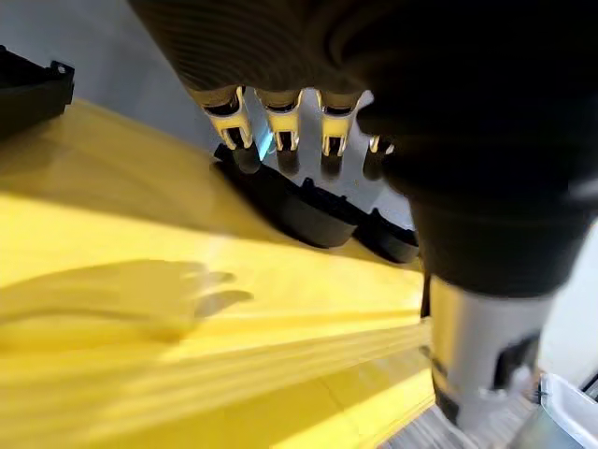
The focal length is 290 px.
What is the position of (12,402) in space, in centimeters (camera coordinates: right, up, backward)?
(-8.9, -4.9, -8.7)

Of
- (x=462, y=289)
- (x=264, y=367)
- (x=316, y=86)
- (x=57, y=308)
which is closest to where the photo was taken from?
(x=462, y=289)

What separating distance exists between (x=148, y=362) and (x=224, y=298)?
0.207 feet

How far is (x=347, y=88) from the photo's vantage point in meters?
0.088

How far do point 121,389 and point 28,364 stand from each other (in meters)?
0.031

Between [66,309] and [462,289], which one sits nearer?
[462,289]

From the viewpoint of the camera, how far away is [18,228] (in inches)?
5.51

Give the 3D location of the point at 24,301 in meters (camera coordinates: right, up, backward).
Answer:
(-0.110, -0.024, -0.114)

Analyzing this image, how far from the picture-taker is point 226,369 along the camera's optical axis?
14.6cm

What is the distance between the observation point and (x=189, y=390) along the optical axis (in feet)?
0.415

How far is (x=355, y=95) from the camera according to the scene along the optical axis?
13.3cm

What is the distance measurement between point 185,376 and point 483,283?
125 mm

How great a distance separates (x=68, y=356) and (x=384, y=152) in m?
0.171

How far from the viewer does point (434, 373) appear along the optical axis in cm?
8.1

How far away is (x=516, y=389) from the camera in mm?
70

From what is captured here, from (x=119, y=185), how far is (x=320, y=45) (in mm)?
217

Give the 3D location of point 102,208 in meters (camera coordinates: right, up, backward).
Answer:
(-0.131, 0.021, -0.189)

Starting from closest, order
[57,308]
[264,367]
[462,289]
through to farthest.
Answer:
[462,289], [57,308], [264,367]

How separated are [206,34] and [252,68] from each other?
0.52 inches

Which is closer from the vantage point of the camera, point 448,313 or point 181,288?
point 448,313

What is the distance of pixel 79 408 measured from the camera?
0.098 metres

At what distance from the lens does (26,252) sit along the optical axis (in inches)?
5.19

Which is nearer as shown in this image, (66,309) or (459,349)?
(459,349)
